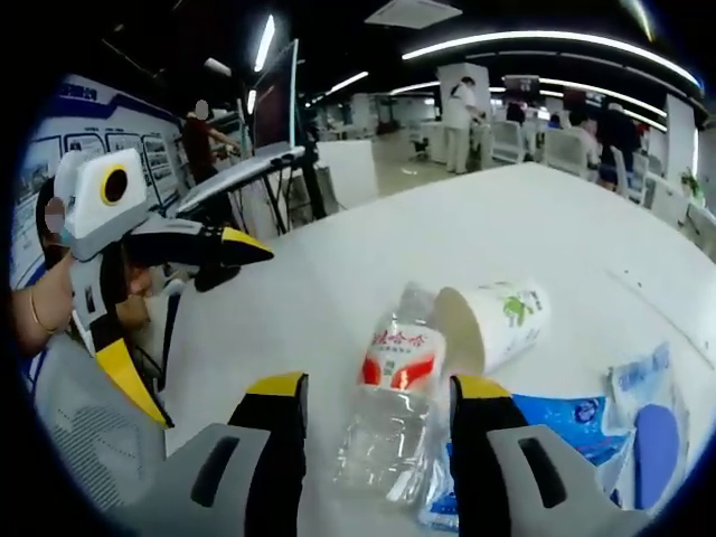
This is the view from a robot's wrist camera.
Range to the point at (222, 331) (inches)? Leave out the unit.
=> 9.6
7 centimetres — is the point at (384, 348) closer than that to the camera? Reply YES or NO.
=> NO
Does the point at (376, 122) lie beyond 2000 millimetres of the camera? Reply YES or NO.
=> YES
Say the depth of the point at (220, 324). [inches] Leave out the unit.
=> 10.0
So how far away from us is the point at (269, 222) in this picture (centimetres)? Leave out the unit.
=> 142.4
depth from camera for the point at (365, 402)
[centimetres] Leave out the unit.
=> 11.8
